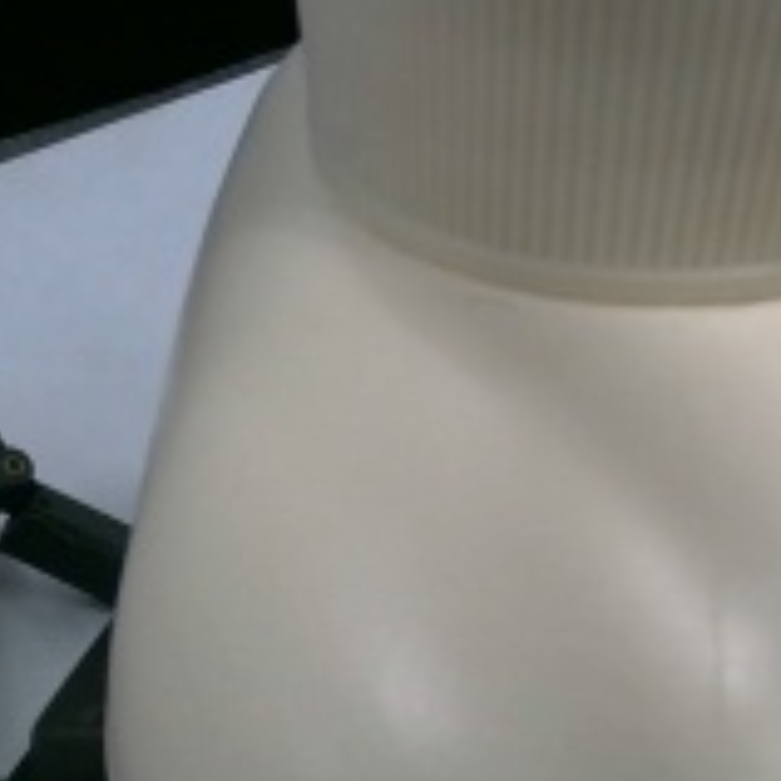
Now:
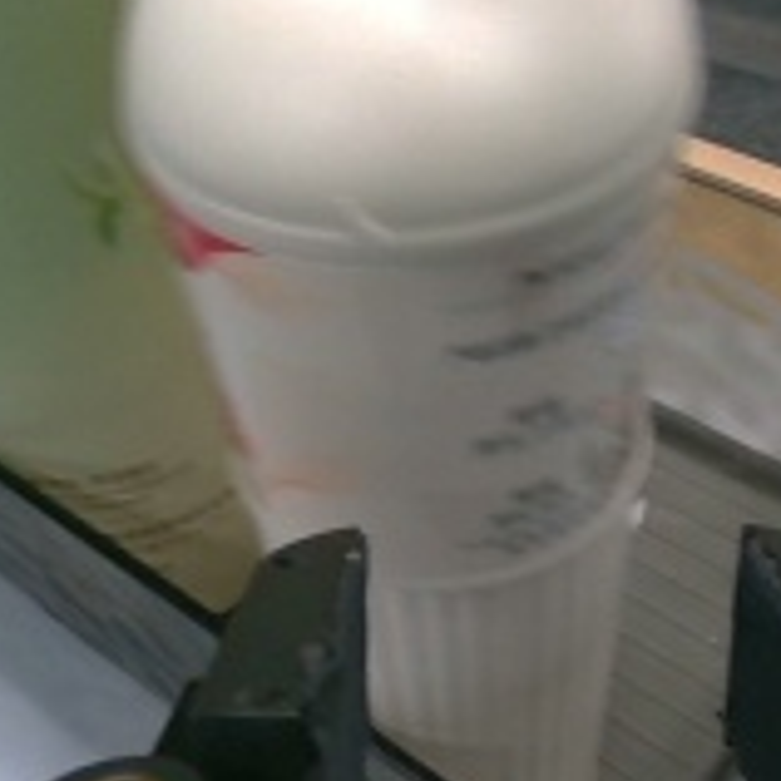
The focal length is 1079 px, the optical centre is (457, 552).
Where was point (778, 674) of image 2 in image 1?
on the gripper
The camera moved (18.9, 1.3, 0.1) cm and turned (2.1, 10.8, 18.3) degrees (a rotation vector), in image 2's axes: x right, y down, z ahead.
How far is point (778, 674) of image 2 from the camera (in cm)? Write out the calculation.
Same point in image 1: it moves with the camera, so can't triangulate
Depth by eye ≈ 9.0 cm
